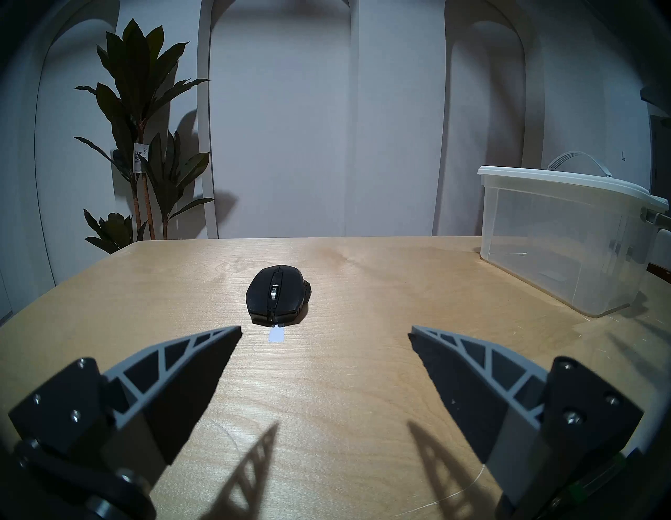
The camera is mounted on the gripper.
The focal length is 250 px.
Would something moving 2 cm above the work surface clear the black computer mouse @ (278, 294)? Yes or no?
No
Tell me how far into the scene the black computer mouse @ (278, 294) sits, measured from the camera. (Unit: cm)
26.0 cm
